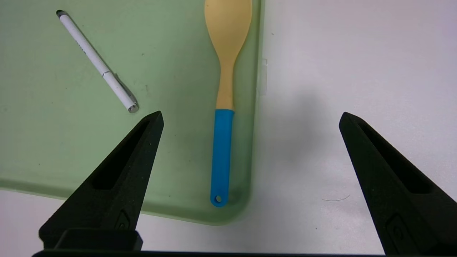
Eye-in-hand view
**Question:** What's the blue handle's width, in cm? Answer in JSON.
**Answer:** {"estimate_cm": 1.4}

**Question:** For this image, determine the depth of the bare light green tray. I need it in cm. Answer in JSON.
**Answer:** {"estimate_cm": 24.1}

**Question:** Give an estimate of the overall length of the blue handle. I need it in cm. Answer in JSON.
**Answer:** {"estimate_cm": 7.7}

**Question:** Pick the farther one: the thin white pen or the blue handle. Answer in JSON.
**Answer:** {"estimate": "thin white pen"}

